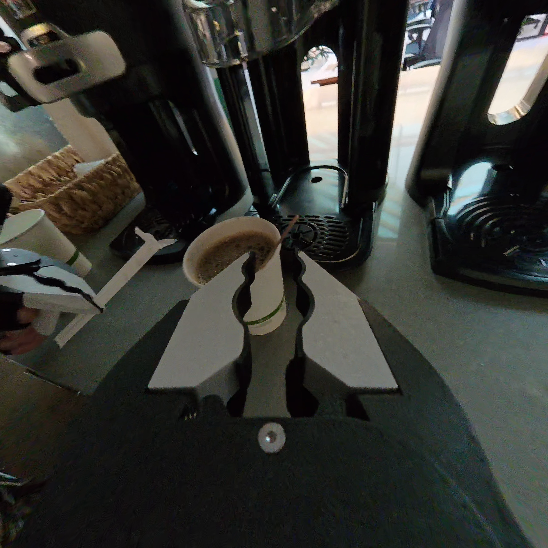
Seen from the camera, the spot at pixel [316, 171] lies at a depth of 17 in.
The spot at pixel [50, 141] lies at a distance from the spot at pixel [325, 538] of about 41 in.
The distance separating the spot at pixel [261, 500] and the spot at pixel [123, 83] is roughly 16 in.
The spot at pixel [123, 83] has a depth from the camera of 11 in.
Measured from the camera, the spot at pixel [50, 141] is 28 in away.
